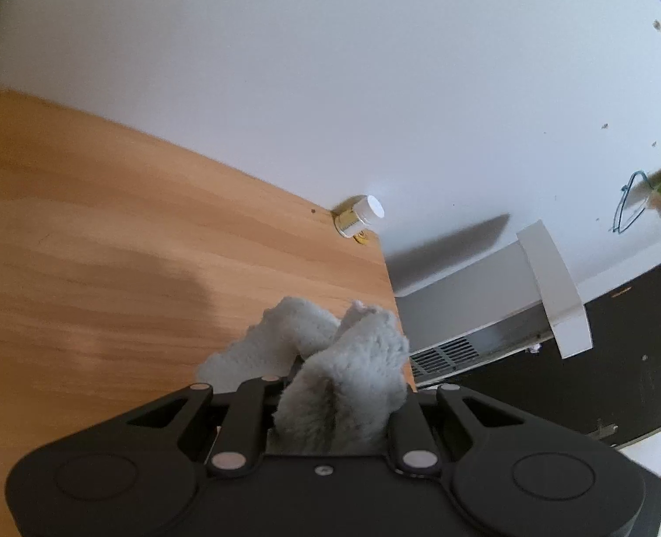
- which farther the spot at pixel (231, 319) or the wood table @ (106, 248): spot at pixel (231, 319)
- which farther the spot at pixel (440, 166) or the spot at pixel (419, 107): spot at pixel (440, 166)
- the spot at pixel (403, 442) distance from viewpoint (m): 0.063
